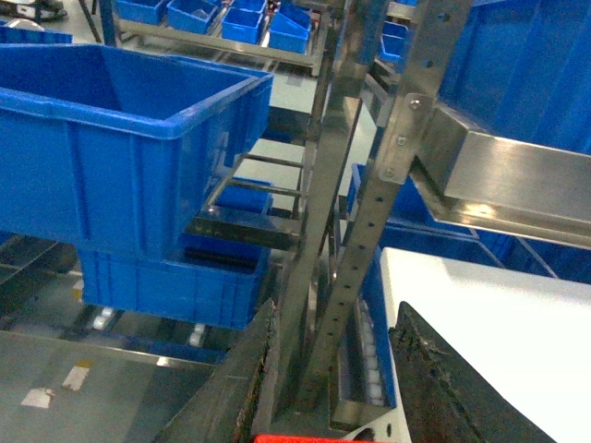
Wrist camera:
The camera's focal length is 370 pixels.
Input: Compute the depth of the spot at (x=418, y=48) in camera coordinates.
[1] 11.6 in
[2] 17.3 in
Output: 2
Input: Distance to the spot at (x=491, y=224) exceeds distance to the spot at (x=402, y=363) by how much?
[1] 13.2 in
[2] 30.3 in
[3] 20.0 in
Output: 1
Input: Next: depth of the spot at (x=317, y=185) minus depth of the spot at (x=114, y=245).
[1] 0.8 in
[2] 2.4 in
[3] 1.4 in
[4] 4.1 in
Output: 4
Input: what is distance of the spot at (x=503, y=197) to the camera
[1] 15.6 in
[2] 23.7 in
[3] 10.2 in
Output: 1
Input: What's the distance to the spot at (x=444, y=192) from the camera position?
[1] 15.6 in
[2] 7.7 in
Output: 1
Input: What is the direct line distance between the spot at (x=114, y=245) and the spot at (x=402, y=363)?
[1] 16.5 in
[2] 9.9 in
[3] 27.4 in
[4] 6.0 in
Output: 1
